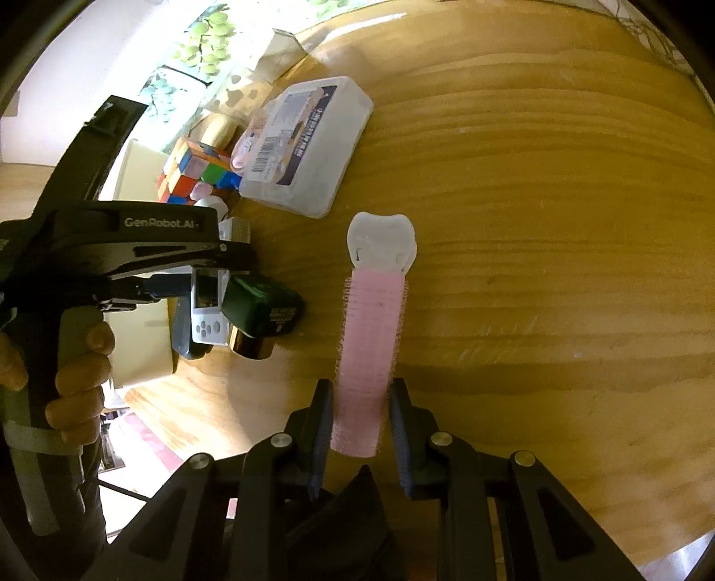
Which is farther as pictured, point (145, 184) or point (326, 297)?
point (145, 184)

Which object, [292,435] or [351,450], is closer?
[292,435]

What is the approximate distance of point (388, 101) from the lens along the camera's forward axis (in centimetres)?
14.0

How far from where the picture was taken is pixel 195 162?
16.3cm

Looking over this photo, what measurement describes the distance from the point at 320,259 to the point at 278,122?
9.5 cm

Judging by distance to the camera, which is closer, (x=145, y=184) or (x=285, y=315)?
(x=285, y=315)

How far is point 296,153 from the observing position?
129 millimetres

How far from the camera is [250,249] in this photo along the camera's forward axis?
6.81 inches

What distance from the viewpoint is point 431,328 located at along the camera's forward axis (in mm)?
133

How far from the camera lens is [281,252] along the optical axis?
0.579ft

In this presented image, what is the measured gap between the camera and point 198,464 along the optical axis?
0.060 metres

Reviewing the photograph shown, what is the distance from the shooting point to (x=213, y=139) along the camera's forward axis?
0.670 feet

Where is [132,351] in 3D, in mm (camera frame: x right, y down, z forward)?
(-243, 39, 216)

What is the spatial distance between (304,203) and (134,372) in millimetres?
255

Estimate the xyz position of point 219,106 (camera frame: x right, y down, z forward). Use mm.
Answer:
(-118, -172, 155)

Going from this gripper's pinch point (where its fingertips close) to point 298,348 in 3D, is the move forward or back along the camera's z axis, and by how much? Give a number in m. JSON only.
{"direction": "forward", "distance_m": 0.041}

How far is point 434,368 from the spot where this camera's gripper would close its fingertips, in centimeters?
3.6

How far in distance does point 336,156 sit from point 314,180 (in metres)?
0.021

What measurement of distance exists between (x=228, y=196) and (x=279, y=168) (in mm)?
107

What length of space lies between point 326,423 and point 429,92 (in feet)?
0.624

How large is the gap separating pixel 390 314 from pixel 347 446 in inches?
2.48

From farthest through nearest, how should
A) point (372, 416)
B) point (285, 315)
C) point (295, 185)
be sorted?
point (285, 315)
point (295, 185)
point (372, 416)

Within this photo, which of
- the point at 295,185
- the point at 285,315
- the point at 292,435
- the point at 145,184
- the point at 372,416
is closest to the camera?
the point at 292,435

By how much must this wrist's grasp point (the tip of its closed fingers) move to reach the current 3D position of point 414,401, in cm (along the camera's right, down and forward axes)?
(2.6, 0.8, 0.8)

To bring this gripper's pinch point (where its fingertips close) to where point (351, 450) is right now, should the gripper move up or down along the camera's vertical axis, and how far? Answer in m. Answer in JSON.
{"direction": "down", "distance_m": 0.026}

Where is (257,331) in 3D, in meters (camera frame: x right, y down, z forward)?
(-0.058, 0.009, 0.146)

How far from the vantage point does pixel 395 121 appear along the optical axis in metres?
0.138
